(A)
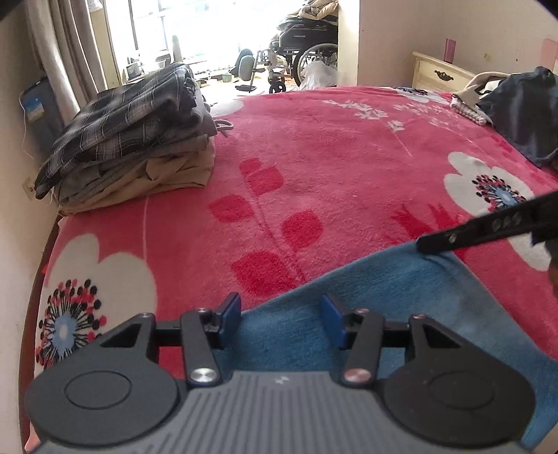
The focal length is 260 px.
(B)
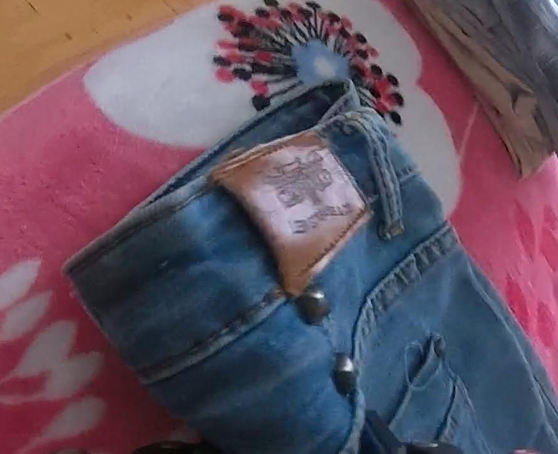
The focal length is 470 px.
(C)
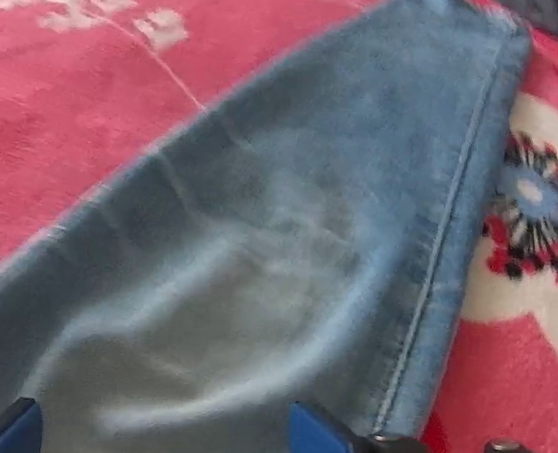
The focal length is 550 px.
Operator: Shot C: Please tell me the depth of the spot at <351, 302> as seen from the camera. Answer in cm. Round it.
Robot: 20cm
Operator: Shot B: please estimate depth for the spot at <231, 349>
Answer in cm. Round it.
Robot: 10cm
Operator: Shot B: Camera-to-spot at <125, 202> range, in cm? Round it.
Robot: 17cm
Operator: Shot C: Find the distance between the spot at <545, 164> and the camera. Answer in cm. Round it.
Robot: 30cm
